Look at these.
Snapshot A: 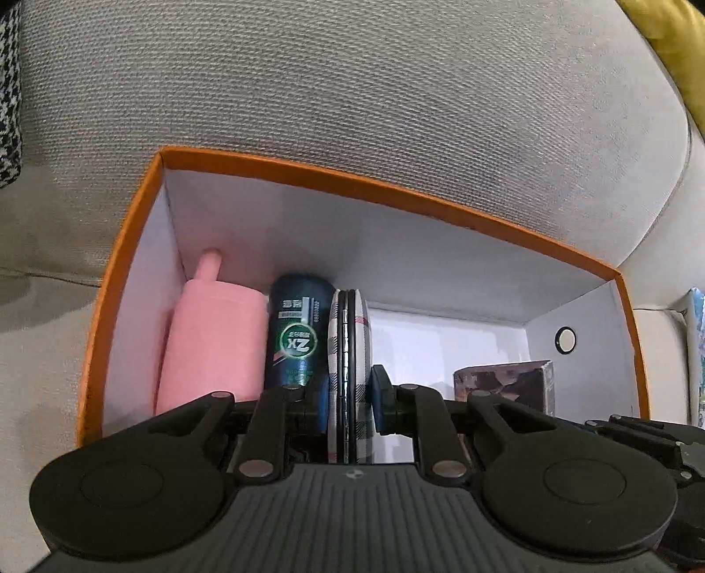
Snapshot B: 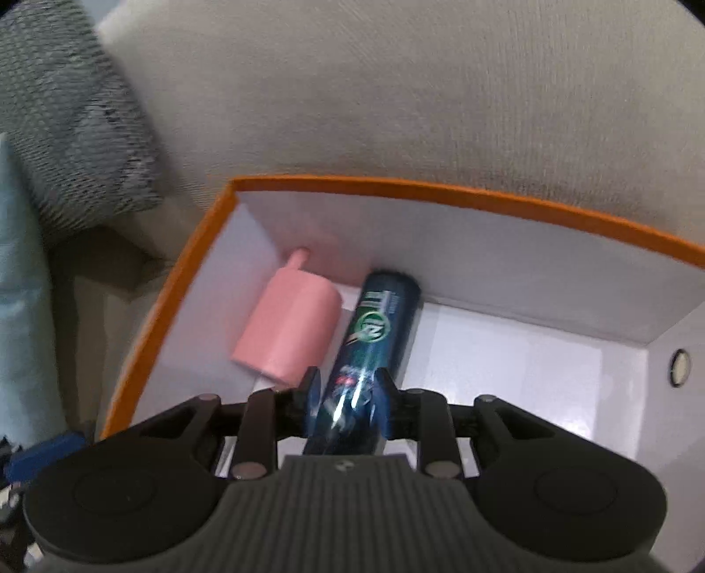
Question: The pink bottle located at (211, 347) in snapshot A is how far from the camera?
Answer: approx. 13.7 cm

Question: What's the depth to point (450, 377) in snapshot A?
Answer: approx. 22.6 cm

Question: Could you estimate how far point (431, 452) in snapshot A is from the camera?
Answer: approx. 6.5 cm

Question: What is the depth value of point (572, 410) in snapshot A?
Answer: approx. 20.6 cm

